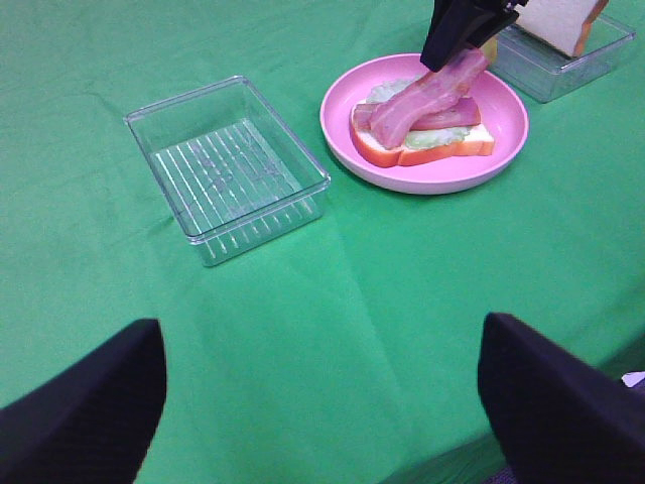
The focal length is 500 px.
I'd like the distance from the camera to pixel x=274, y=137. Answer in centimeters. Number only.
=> 51.7
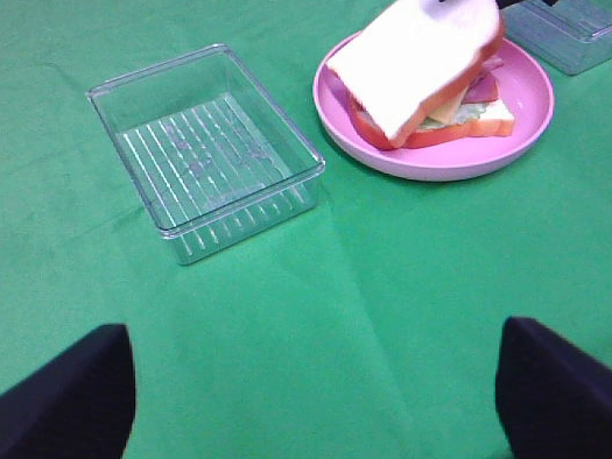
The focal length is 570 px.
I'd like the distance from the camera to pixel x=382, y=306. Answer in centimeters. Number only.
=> 40.8
